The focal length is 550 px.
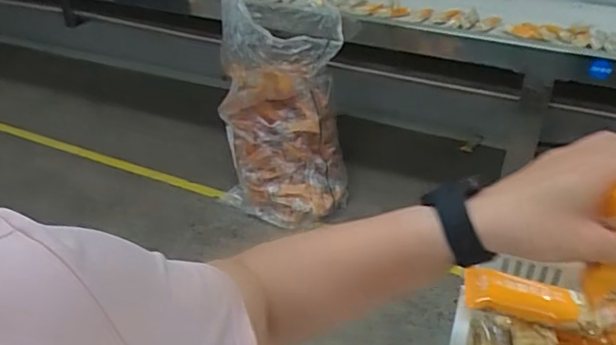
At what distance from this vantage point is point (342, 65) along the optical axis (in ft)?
5.693

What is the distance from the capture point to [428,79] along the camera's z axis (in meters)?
1.675

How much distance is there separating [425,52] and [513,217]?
1314 mm

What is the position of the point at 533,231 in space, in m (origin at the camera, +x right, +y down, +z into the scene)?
(0.137, 0.036, 0.332)

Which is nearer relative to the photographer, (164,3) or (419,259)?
(419,259)

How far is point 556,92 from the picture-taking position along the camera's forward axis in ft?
4.890

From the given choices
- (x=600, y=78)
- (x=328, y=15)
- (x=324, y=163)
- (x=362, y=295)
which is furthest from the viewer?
(x=324, y=163)

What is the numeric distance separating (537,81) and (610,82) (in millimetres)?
178

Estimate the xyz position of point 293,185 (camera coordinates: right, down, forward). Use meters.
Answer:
(-0.048, 0.043, 1.800)

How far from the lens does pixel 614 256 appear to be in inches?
13.26

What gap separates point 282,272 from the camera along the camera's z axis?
39.8 cm

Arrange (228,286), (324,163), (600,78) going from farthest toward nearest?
(324,163), (600,78), (228,286)

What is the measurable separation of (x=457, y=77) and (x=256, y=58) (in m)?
0.600

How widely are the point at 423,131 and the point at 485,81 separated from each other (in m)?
0.776

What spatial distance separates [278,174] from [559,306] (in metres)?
1.354

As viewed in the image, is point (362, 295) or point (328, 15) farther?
point (328, 15)

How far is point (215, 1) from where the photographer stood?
1824mm

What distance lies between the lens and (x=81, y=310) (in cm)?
21.4

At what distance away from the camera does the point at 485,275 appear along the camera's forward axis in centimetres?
48.7

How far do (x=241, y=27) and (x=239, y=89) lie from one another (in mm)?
252

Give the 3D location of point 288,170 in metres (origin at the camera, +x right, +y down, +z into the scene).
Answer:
(-0.063, -0.006, 1.783)

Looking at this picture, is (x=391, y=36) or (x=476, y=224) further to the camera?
(x=391, y=36)

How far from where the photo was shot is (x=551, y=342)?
1.506 feet
